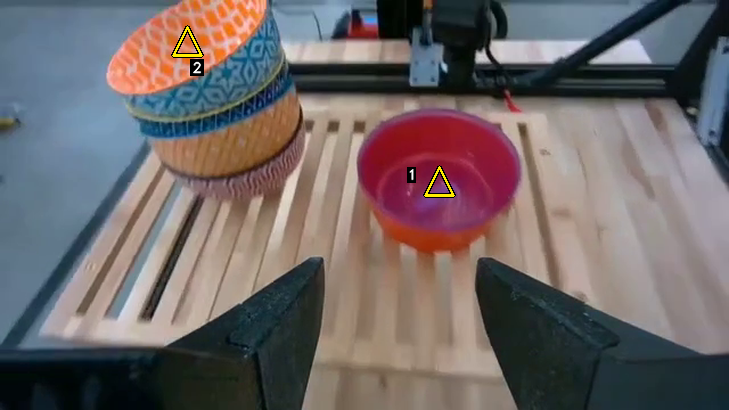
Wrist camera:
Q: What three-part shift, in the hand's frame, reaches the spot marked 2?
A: Approximately 5.8 inches to the left, 3.1 inches up and 8.0 inches forward.
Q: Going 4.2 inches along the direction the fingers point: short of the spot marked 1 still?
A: Yes
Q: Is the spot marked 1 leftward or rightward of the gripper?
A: Pretty sure it's right.
